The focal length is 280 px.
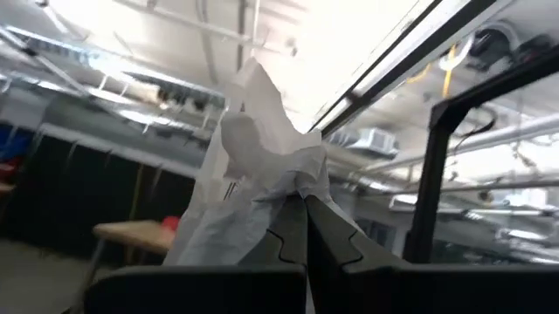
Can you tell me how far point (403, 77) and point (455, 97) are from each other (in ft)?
3.28

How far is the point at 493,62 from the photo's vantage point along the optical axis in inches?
80.24

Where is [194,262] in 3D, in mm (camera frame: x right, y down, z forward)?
(-31, 36, 99)

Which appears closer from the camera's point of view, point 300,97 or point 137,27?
point 137,27

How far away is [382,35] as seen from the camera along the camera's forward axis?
2485 mm

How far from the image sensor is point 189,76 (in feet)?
14.02

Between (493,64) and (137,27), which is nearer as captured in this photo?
(493,64)

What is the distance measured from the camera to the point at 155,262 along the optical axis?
3.65m

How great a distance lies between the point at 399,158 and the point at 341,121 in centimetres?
270.2

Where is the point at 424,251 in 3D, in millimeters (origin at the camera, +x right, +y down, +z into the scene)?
(296, 190, 579)

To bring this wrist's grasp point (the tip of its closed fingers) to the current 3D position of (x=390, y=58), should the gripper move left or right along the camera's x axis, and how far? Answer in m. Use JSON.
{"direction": "right", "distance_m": 0.535}

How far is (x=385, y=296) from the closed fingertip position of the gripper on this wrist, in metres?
0.07

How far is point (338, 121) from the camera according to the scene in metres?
2.36

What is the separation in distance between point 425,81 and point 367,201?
2.66 meters

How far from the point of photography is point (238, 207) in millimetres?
99

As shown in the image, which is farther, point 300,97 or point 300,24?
point 300,97

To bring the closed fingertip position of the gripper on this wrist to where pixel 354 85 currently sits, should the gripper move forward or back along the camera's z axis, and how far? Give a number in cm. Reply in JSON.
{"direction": "forward", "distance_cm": 173.6}

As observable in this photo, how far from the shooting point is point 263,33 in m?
2.93

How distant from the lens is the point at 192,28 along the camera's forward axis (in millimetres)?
3102

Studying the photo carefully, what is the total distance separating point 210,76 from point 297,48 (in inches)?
64.40

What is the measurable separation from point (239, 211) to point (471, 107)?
631 millimetres

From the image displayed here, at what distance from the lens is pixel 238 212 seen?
0.10 metres

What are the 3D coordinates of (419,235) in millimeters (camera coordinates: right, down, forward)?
(289, 160, 588)

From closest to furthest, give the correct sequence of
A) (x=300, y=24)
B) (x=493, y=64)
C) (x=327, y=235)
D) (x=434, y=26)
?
(x=327, y=235)
(x=434, y=26)
(x=493, y=64)
(x=300, y=24)

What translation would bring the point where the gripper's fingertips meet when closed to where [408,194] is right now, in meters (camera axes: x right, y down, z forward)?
(2.203, 0.583, 4.807)

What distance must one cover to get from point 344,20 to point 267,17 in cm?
73.3

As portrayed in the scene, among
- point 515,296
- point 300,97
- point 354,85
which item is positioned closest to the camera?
point 515,296
